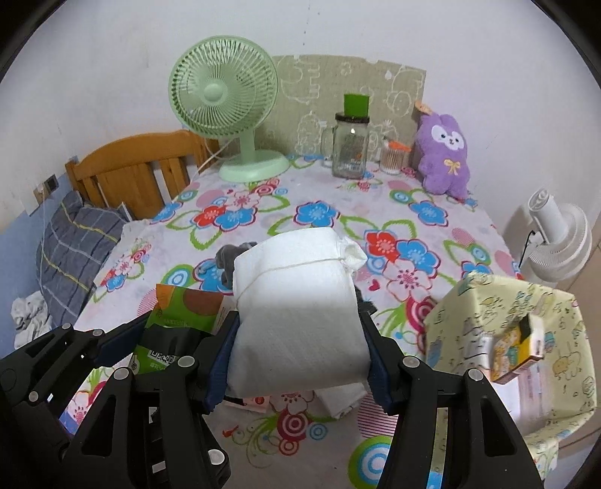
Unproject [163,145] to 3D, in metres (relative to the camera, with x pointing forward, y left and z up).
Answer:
(0.583, 0.429, 0.360)

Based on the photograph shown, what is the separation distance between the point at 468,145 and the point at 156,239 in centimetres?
78.1

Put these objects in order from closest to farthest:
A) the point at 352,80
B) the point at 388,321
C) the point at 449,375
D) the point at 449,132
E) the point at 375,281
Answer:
the point at 449,375 → the point at 388,321 → the point at 375,281 → the point at 449,132 → the point at 352,80

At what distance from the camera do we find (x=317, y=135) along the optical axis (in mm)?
552

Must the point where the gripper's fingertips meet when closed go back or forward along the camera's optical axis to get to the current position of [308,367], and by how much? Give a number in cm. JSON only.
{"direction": "back", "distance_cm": 4.4}

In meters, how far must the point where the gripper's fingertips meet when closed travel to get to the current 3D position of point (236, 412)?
0.125

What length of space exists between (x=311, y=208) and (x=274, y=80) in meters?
0.246

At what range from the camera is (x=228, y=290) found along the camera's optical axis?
272 mm

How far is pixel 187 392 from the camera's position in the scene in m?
0.060

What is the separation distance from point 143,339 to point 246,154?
19.02 inches

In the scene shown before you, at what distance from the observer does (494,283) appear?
0.473 feet

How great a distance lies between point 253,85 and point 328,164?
28.6cm

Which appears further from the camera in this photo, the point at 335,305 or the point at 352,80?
the point at 352,80

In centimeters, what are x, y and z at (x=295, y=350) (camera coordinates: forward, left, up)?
(8.9, 0.1, -3.7)

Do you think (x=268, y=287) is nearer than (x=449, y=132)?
Yes

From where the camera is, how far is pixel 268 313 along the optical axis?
100 mm

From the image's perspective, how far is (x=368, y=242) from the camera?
12.93 inches

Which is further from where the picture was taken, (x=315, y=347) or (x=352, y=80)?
(x=352, y=80)

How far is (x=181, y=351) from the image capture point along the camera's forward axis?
0.345 feet

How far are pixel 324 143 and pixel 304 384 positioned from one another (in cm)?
60.2

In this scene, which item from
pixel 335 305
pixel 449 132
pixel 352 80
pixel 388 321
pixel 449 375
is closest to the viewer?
pixel 449 375

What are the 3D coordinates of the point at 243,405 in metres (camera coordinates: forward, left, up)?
(0.173, 0.049, -0.132)

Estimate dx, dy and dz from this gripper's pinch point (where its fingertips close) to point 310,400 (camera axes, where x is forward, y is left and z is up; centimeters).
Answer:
(5.1, -1.0, -9.1)

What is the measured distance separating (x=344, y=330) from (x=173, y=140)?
0.737 meters

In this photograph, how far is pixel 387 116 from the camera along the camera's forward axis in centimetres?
47.5

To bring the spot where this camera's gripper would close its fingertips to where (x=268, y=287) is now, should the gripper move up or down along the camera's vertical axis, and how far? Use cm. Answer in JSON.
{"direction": "up", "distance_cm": 2.2}

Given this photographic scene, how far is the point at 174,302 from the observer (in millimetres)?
123
